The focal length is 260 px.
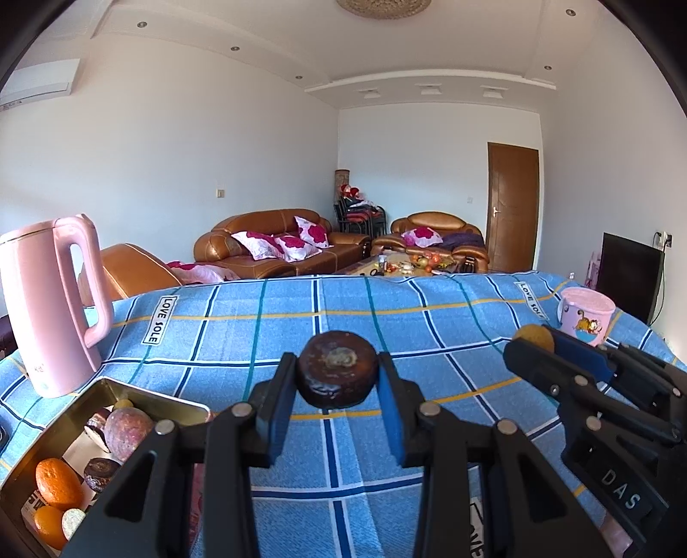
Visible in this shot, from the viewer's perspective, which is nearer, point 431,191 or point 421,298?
point 421,298

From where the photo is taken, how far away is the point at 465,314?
1.179ft

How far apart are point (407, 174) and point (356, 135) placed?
1.180 meters

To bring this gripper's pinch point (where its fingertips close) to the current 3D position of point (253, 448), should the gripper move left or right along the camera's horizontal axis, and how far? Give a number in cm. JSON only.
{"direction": "left", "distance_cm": 2.5}

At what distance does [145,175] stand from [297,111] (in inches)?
97.90

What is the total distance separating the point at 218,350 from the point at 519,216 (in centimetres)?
445.4

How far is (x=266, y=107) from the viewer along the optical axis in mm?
2661

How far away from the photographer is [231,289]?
38.0cm

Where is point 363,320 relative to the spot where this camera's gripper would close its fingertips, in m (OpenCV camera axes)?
(0.037, 0.001, 0.215)

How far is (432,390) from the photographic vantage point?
9.61 inches

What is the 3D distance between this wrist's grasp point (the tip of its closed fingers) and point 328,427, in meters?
0.110

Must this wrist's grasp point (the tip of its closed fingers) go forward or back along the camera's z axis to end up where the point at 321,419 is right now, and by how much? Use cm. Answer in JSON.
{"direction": "forward", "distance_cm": 8.4}

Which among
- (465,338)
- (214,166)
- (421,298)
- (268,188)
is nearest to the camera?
(465,338)

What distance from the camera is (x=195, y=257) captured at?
7.318 ft

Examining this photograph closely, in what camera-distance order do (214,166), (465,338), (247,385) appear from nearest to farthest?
(247,385) < (465,338) < (214,166)

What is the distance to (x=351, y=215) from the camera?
3.862m

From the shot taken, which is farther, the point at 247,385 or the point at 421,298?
the point at 421,298

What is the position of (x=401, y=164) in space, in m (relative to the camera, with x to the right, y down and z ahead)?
(1.074, -2.119, 3.850)

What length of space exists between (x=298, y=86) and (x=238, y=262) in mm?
3041

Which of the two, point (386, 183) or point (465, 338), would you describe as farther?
point (386, 183)

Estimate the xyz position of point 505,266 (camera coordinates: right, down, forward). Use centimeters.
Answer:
(272.9, -43.2, 357.2)

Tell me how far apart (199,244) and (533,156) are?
4.775m

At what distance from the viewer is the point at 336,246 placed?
10.337ft

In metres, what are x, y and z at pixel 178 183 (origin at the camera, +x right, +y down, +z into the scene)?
(-1.470, -1.027, 1.981)

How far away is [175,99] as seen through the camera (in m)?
1.630

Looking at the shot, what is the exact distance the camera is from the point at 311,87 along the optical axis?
3.092 metres

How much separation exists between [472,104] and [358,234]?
300.3 centimetres
